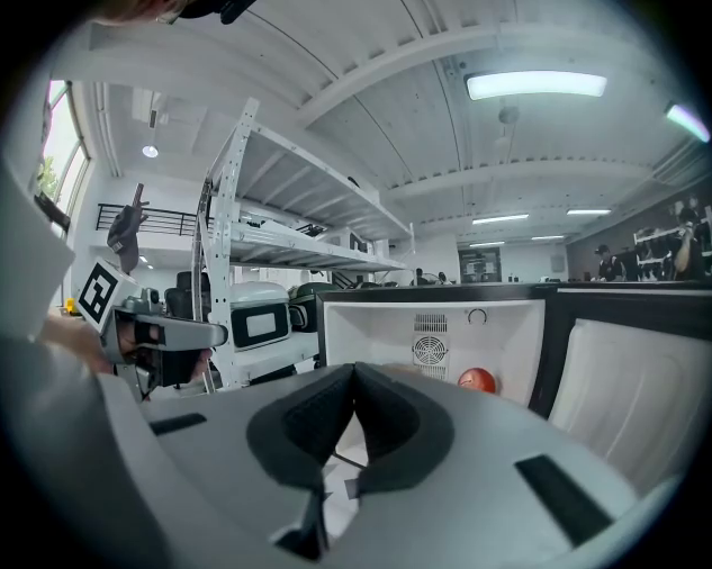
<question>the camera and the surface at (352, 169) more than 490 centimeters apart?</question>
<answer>no</answer>
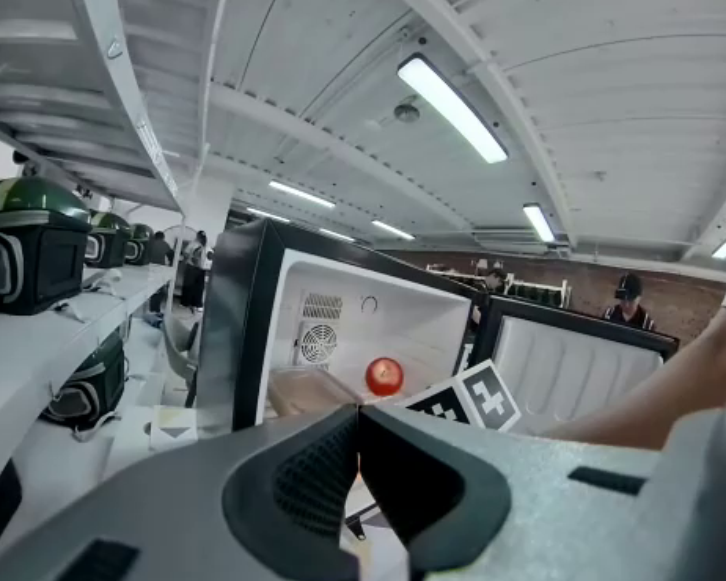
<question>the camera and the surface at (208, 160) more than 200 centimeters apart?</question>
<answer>yes</answer>
